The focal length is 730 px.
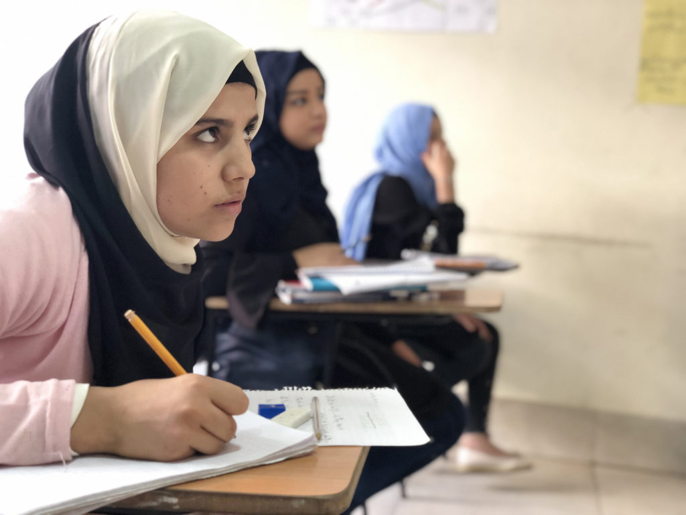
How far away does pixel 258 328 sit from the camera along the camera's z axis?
1.81 m

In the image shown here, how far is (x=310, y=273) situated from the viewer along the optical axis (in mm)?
1831

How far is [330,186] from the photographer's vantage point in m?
3.11

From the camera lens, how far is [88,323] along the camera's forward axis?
845mm

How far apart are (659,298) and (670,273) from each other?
0.34 ft

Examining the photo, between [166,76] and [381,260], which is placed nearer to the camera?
[166,76]

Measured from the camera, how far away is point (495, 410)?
116 inches

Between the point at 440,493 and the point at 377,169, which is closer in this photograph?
the point at 440,493

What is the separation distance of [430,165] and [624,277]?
0.86 metres

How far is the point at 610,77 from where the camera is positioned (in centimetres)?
271

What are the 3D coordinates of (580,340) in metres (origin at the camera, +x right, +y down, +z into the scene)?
(0.93, 0.33, 2.86)

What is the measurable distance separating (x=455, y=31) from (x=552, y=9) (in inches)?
14.4

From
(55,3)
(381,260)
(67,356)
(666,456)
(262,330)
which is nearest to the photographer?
(67,356)

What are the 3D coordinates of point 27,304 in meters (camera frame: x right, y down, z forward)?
(-0.33, 0.05, 0.76)

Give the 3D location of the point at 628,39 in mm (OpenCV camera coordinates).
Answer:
(1051, -800, 2670)

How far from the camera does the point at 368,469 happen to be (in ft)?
4.68

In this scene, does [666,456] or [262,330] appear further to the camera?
[666,456]

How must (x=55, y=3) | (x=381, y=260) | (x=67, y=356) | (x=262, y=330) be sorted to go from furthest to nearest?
(x=381, y=260), (x=262, y=330), (x=55, y=3), (x=67, y=356)

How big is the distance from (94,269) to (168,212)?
0.36 ft

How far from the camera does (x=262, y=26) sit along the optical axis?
3020 millimetres

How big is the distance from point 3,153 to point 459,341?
1.59 meters

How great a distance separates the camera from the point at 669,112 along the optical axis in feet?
8.73

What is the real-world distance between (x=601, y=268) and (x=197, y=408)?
2413 millimetres
